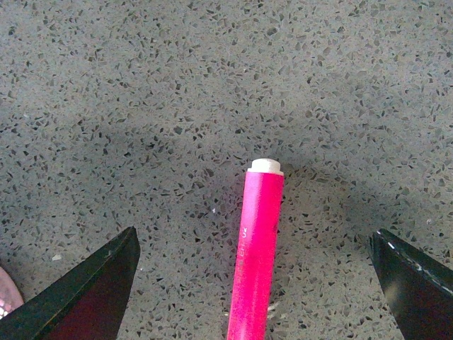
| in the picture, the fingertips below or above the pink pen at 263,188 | Below. |
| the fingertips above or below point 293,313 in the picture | Above. |
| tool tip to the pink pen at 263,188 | 0.019 meters. |
